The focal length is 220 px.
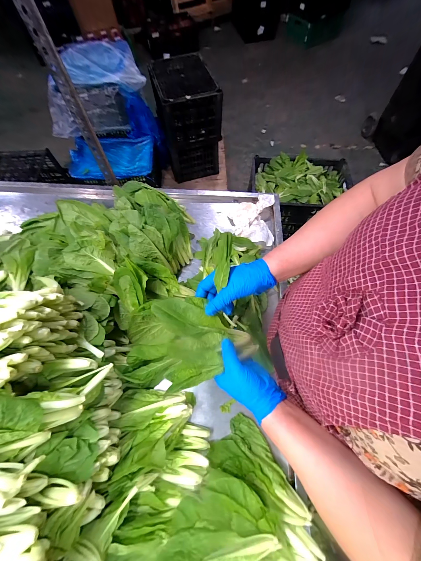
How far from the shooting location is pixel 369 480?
0.863 ft

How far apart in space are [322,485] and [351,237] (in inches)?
12.06

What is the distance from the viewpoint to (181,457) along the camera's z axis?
0.407m

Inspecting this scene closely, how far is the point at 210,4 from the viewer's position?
5.138ft

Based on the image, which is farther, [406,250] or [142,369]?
[142,369]

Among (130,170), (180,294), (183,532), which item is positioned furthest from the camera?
(130,170)

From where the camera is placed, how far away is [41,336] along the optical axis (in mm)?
322

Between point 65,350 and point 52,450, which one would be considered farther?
point 65,350

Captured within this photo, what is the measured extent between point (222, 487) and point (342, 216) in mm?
489

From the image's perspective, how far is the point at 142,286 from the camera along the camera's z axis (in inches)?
18.14

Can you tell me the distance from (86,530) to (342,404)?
40.9 cm

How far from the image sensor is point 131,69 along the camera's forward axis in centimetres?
101.6

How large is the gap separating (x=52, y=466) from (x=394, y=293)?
18.47 inches

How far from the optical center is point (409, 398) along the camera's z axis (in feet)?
0.549

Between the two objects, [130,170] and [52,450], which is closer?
[52,450]

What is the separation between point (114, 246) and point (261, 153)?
1.565 meters

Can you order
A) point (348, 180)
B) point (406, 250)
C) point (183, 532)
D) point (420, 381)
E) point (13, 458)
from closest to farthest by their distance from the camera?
point (420, 381)
point (406, 250)
point (13, 458)
point (183, 532)
point (348, 180)

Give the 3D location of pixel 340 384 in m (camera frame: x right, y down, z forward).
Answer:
(0.128, 0.103, 0.220)

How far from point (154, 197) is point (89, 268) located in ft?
0.711

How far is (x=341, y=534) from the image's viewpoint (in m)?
0.250

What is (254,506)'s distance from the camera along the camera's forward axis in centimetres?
37.0

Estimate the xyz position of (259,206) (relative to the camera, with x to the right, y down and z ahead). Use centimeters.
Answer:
(14.2, -21.4, 64.4)

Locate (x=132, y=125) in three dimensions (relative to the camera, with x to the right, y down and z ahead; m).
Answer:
(-0.417, -0.833, 1.196)
